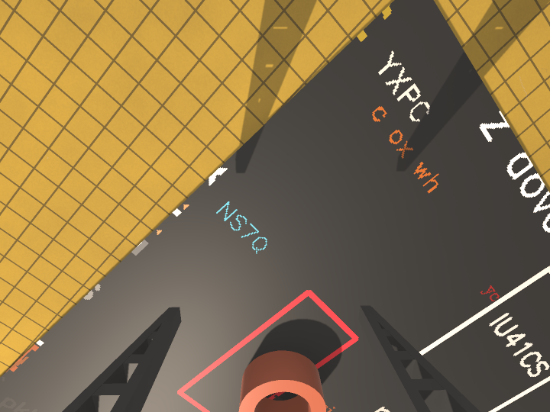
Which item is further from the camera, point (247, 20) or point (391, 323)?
point (391, 323)

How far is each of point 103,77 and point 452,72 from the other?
0.506ft

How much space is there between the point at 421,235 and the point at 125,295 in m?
0.163

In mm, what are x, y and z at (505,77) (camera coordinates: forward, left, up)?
(117, -105, 59)

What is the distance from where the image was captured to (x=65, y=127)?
0.388 ft

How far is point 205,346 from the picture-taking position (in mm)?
153

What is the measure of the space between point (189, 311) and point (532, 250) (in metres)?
0.192

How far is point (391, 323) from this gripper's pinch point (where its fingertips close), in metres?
0.092

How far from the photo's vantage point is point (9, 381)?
0.512 ft

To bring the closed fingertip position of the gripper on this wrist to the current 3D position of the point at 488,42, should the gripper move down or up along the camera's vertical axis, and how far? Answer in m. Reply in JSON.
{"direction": "up", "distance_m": 0.114}

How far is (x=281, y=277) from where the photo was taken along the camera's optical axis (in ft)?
0.463

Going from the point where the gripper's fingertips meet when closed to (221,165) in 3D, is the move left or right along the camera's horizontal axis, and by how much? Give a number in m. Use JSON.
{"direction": "left", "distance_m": 0.024}

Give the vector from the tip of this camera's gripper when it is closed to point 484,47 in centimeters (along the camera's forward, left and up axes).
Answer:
(1.4, -9.4, 11.2)

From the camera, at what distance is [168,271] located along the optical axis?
13.8 cm

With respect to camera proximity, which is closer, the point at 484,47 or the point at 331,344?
the point at 484,47

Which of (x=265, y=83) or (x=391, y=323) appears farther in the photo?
(x=391, y=323)

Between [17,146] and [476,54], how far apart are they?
21.3 cm

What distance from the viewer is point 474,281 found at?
0.476 ft

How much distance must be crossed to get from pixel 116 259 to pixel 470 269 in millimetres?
194

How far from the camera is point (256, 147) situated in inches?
4.77

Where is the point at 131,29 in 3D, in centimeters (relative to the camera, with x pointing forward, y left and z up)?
(10.8, 6.1, 7.4)

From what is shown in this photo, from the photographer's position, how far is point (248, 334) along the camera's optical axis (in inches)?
5.95

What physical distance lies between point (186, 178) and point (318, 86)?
2.96 inches

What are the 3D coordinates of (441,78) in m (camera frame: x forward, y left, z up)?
(0.115, -0.075, 0.057)

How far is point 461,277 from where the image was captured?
14.4cm
